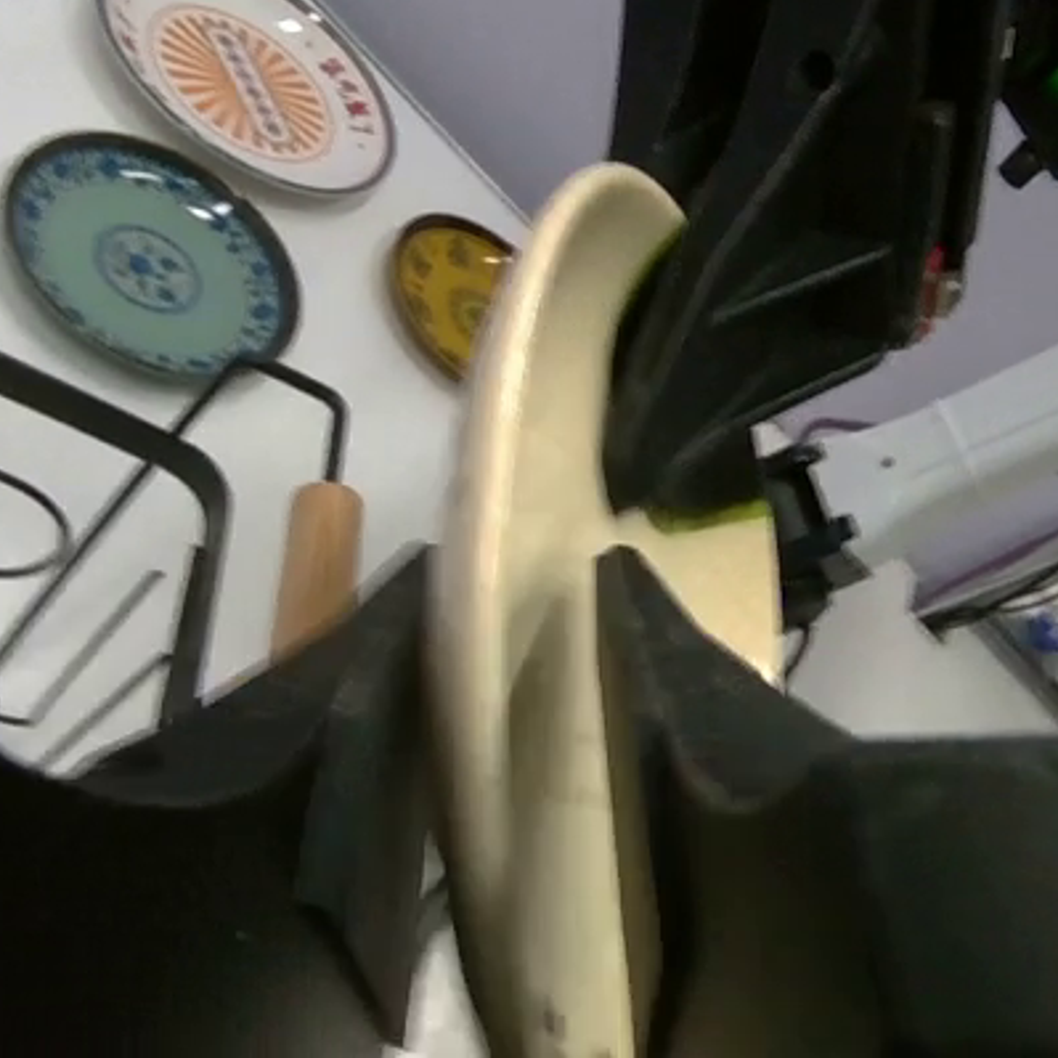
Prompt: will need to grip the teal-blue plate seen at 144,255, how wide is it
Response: 14.6 centimetres

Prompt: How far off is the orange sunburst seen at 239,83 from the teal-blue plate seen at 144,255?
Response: 17.6 centimetres

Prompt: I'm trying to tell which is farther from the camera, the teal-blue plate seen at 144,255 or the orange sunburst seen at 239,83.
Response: The orange sunburst

